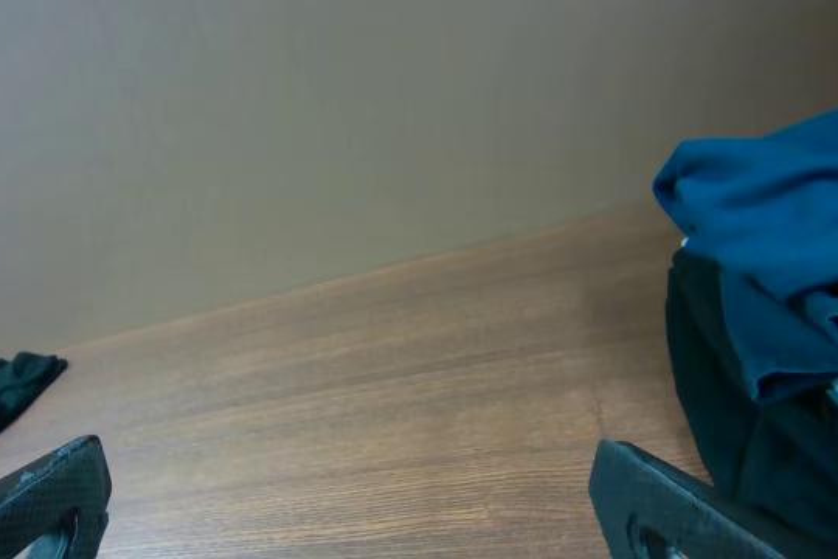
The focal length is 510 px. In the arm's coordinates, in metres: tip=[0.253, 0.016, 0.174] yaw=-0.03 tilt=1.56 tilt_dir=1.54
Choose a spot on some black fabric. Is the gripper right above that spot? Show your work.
Black fabric: pixel (781, 447)
Where the gripper would land: below the image
Gap right in the image ≈ 0.162 m
Gap up in the image ≈ 0.115 m
Image right, in the arm's axes = (cos(yaw), sin(yaw)) = (cos(-0.03), sin(-0.03)) = (1.000, -0.030)
Image up, in the arm's axes = (-sin(yaw), cos(yaw)) = (0.030, 1.000)
Move = gap right × image right + gap up × image up = 0.162 × (1.000, -0.030) + 0.115 × (0.030, 1.000) = (0.165, 0.110) m
Goal = tip + move = (0.253, 0.016) + (0.165, 0.110) = (0.418, 0.126) m
Distance to move = √(0.165² + 0.110²) = 0.198 m
Lined up (within 0.02 m)? 0.198 ≥ 0.02, so no
